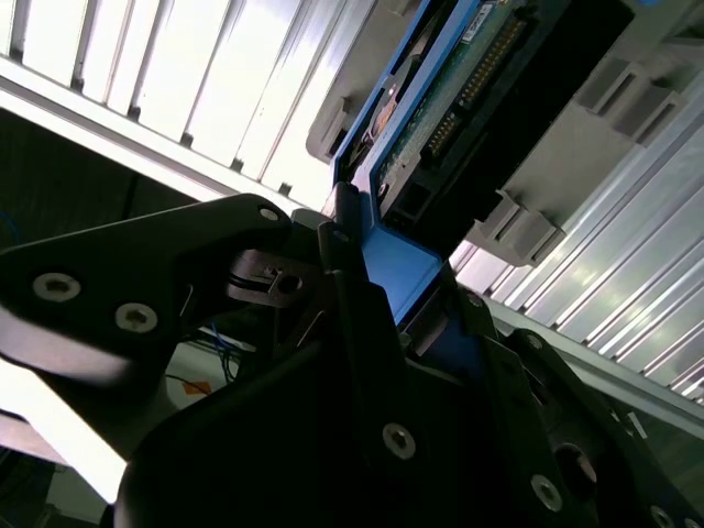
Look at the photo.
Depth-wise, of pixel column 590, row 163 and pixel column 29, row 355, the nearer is pixel column 29, row 355.
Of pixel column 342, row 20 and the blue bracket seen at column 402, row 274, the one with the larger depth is pixel column 342, row 20.
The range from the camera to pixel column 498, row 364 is 9 cm.
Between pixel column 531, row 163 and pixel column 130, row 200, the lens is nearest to pixel column 531, row 163.
